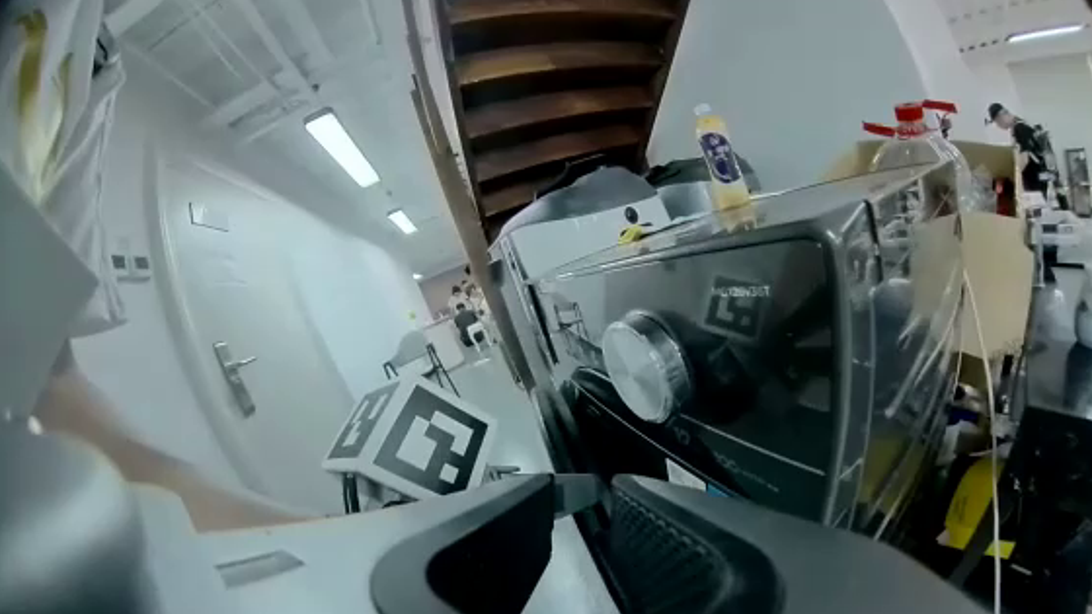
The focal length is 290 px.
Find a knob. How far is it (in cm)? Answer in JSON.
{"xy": [646, 365], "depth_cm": 14.4}
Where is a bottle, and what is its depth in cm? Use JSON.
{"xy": [716, 160], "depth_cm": 47.7}
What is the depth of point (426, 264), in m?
3.879
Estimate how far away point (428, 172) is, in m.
2.934
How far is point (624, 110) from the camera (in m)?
1.443
